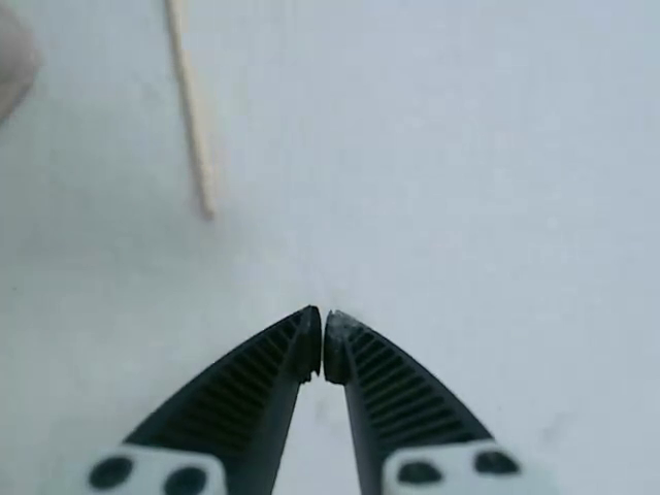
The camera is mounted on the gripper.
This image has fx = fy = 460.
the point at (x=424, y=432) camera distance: 87 millimetres.
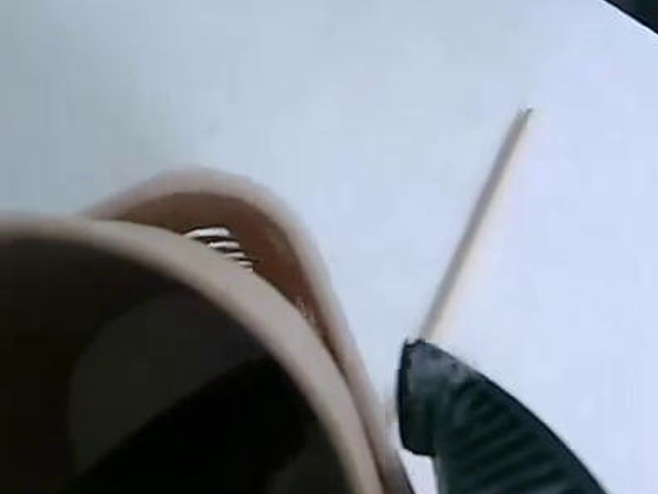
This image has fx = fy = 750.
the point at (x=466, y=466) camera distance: 99 millimetres.
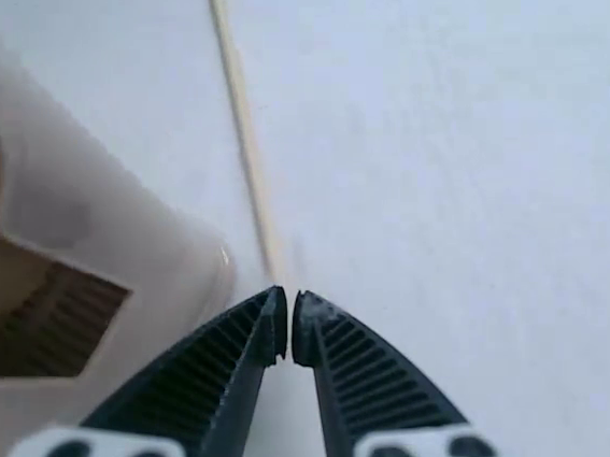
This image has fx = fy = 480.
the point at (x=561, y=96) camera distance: 183 millimetres.
